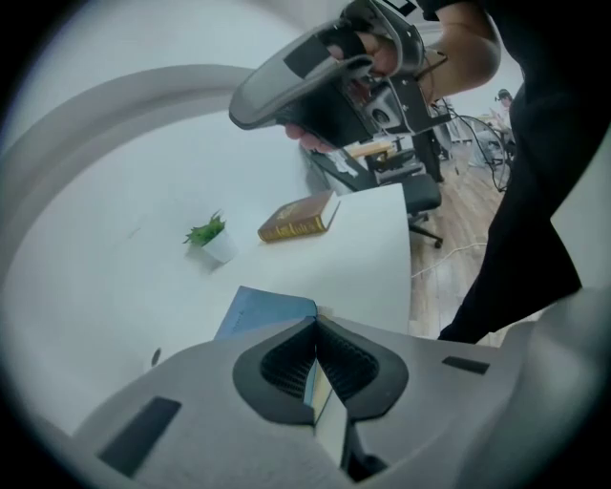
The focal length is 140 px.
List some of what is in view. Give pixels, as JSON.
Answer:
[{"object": "blue notebook", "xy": [260, 316]}]

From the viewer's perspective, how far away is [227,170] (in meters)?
0.541

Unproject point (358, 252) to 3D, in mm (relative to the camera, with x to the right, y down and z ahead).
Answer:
(84, 14, 238)

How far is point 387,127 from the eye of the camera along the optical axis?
0.096m

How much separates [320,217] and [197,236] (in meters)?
0.413

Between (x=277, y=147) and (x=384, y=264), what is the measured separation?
0.920 m

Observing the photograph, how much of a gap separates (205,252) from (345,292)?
0.516 metres

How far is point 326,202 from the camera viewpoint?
0.353 m

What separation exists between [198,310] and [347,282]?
40.6cm

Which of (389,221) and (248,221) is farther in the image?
(248,221)

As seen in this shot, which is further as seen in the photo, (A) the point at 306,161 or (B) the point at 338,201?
(A) the point at 306,161

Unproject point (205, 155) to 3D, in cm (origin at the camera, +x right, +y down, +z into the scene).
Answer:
(-42.0, -36.5, 45.8)

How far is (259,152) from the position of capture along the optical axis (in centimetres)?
67.7

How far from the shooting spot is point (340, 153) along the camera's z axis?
3.326 ft

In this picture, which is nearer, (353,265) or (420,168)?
(353,265)

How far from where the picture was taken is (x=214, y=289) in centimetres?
37.0

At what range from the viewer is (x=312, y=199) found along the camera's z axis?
0.420 m

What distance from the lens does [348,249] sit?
0.254 metres
